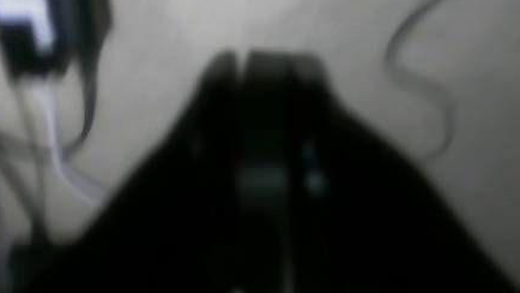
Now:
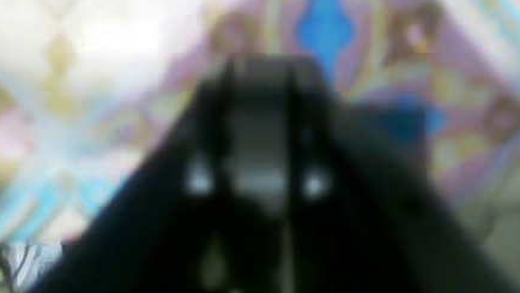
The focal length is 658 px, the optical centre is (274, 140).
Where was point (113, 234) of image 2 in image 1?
on the gripper
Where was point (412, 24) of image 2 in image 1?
out of view
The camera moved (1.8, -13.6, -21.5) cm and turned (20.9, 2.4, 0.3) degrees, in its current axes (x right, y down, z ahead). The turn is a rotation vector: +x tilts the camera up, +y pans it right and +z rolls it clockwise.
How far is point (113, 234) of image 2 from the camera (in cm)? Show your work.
Same point in image 1: it moves with the camera, so can't triangulate
Estimated depth ≈ 7.9 cm
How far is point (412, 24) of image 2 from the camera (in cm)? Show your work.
Same point in image 1: out of view, so can't triangulate
Estimated depth ≈ 16.1 cm
